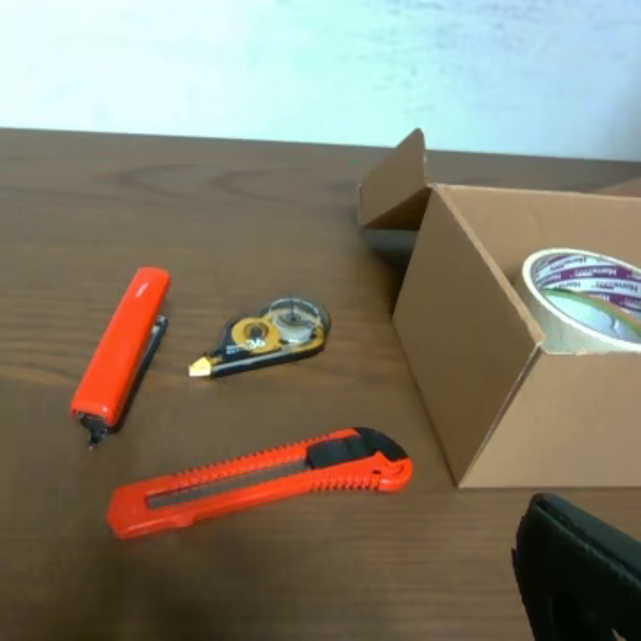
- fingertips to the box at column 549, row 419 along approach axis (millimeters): 137
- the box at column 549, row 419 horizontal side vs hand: right
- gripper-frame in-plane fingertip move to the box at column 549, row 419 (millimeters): right by 133 / down by 77
